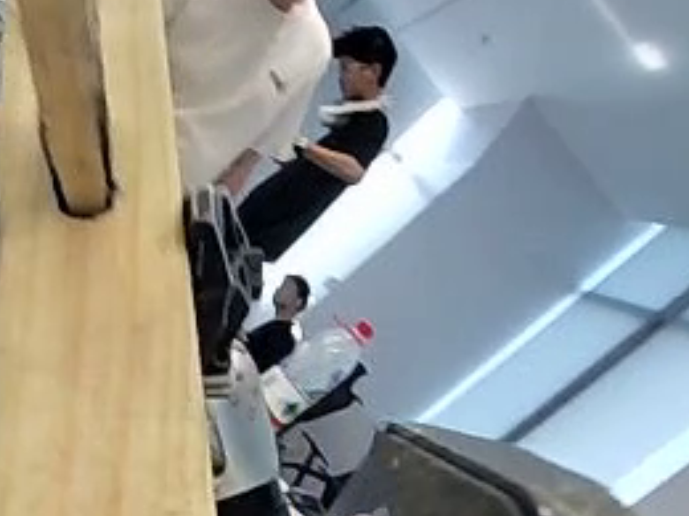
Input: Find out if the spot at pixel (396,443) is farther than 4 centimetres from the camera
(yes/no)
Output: Yes.
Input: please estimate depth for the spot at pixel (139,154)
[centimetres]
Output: 15.6 centimetres.
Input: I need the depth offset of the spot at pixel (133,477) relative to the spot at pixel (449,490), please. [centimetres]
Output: 3.2 centimetres.
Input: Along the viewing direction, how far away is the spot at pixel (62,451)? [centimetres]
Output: 11.5 centimetres.
